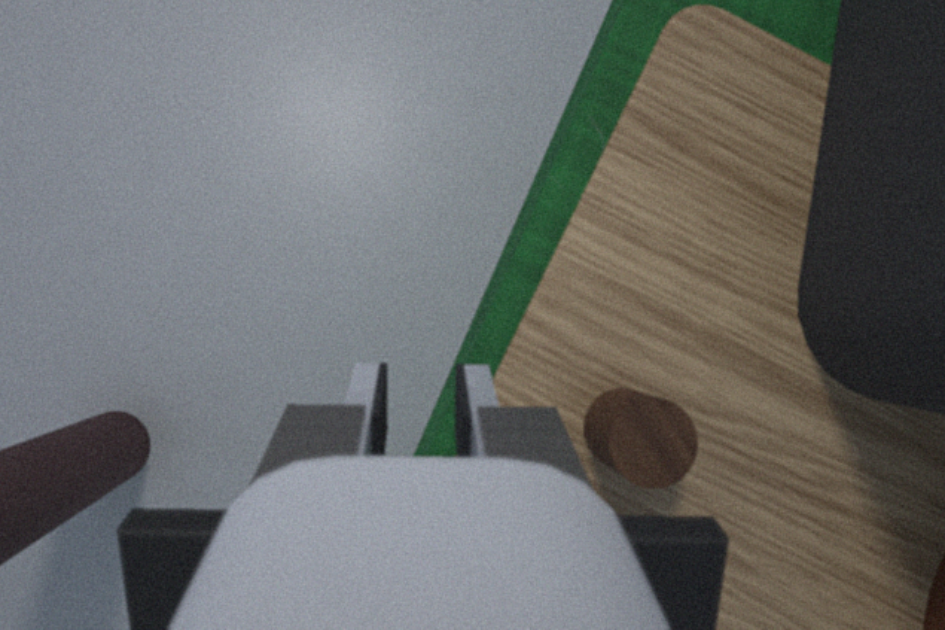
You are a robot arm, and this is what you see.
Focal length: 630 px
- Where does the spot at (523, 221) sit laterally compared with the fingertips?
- 3.2 centimeters right
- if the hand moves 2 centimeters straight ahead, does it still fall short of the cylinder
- no
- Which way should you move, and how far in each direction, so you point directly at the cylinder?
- 5.7 centimeters right; 1.5 centimeters down
